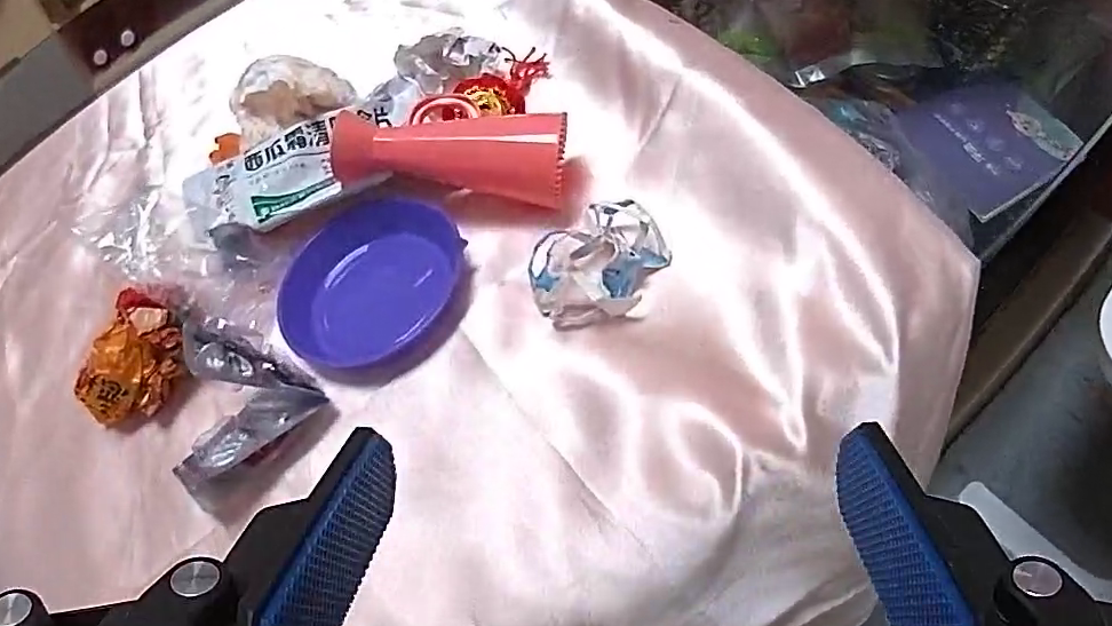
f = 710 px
Which side of the orange-red crumpled wrapper near x=128, y=371, left or right in the camera view, faces away from the small crumpled blue-white wrapper near x=601, y=256?
[A] right
[B] left
B
Looking at a see-through print of this image from behind, is the orange-red crumpled wrapper near x=128, y=371 to the right or left of the salmon cup?
[A] left
[B] right
B
Looking at this photo directly, which side of the picture is the silver foil pouch on, right or left?
[A] right
[B] left
B
Shifting my gaze from the salmon cup to the green-white packet near x=280, y=182 in this shot, do my eyes move right or left?
[A] right
[B] left
B
Should a gripper that must stay clear of the small crumpled blue-white wrapper near x=601, y=256 avoid moving right from the silver foil pouch, as seen by the camera?
[A] yes
[B] no
A
If your eyes travel up the frame, which of the silver foil pouch or the salmon cup is the final one they meet?
[A] the silver foil pouch
[B] the salmon cup
B
